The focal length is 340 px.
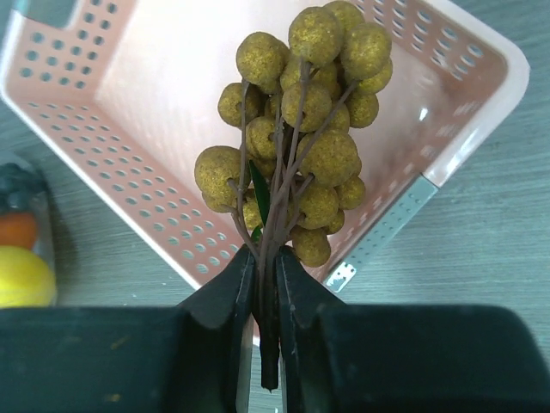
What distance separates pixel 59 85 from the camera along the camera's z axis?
291 millimetres

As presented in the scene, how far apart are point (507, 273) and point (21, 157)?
490mm

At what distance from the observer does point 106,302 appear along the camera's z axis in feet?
1.234

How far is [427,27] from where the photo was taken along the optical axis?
0.569 ft

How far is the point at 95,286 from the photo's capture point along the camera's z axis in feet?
1.241

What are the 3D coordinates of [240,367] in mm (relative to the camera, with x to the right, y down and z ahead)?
(-6, 32, 67)

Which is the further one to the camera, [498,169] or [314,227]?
[498,169]

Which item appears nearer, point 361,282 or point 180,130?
point 361,282

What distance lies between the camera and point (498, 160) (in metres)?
0.223

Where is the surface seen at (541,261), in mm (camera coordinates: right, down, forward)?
(181, 34, 223)

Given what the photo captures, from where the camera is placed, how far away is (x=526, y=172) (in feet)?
0.716

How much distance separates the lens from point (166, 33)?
0.290m

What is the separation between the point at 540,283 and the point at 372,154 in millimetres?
142

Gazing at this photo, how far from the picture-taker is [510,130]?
0.713ft

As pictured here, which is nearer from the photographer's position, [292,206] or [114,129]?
[292,206]

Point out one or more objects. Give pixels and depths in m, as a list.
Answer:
- pink lattice basket (129, 95): 0.314 m
- brownish-green grapes (302, 129): 0.142 m

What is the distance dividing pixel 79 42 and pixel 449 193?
1.035 feet

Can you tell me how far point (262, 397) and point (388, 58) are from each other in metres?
0.309
